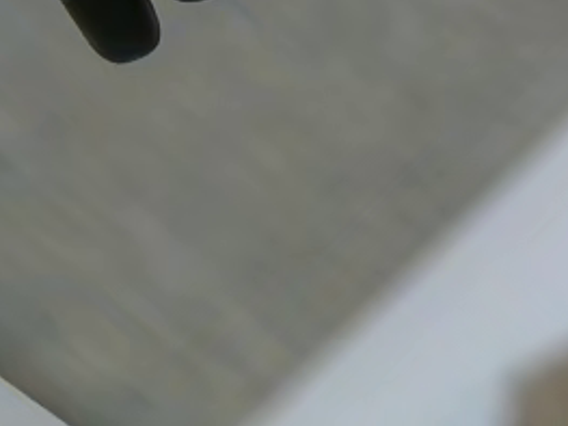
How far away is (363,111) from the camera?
0.639m

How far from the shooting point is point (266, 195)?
2.126ft

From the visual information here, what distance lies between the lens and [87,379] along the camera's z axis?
66.8 cm

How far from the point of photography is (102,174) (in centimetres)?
62.9

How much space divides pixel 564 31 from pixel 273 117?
9.31 inches

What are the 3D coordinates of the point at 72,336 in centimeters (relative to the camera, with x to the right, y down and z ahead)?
(-15.1, 9.1, 65.8)

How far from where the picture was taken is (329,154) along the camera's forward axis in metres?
0.645

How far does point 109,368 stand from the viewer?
66.8 centimetres

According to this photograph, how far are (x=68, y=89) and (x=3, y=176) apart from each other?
0.074 meters

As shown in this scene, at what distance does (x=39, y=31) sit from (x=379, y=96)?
234 mm

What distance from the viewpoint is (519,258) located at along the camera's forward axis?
0.571m

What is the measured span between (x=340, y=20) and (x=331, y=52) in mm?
24

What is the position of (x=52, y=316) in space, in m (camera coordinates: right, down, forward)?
(-0.163, 0.076, 0.652)

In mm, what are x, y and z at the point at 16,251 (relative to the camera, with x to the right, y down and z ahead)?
(-183, 28, 636)

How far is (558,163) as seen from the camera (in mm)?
619

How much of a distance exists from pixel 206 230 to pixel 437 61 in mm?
214

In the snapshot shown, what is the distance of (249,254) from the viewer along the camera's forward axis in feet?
2.160

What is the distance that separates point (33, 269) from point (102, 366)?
0.089 m
